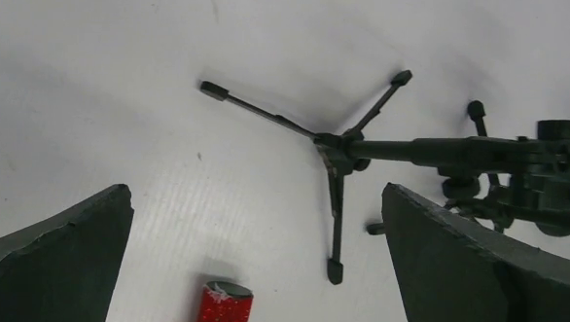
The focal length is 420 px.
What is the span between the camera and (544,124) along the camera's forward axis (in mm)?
232

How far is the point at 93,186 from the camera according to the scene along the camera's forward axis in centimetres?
29.5

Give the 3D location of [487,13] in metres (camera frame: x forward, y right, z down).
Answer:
(0.483, 0.231, -0.169)

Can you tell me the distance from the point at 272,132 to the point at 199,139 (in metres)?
0.065

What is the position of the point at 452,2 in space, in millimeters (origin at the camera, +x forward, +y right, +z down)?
(456, 181, -172)

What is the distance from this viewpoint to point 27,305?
8.0cm

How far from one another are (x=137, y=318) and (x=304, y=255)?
5.80 inches

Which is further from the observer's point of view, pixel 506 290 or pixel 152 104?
pixel 152 104

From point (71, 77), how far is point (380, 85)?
275 millimetres

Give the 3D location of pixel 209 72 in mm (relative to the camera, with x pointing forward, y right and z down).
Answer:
(332, -60, -71)

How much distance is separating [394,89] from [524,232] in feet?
0.880

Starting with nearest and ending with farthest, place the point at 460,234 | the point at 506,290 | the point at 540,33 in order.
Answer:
the point at 506,290
the point at 460,234
the point at 540,33

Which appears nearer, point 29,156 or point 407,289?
point 407,289

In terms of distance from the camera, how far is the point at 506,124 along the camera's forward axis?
0.503 metres

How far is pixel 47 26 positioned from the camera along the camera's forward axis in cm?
27.6

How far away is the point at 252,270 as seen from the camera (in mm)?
356

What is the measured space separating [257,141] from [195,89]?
0.218 ft

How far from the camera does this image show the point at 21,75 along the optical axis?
27.0 centimetres

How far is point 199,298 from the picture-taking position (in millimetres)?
335

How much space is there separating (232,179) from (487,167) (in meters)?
0.189

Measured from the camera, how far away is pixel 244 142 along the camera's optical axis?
0.348 m

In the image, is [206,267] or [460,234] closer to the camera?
[460,234]

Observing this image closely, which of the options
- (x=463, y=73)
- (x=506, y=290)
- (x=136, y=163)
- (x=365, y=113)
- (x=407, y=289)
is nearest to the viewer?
(x=506, y=290)
